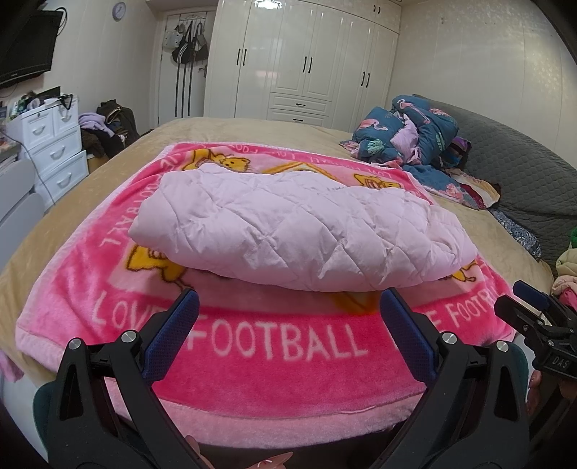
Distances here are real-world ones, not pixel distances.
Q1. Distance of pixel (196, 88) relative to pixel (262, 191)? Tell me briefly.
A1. Best guess: 325.1 centimetres.

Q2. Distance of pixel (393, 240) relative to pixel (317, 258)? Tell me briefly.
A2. Best guess: 12.9 centimetres.

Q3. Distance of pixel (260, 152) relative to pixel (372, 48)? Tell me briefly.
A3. Best guess: 272.5 centimetres.

